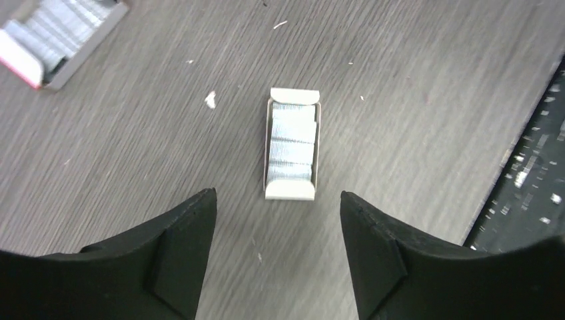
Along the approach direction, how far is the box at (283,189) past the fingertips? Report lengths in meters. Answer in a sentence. The forward offset of the box at (283,189) from the gripper's fingertips along the gripper's axis is 0.014 meters.
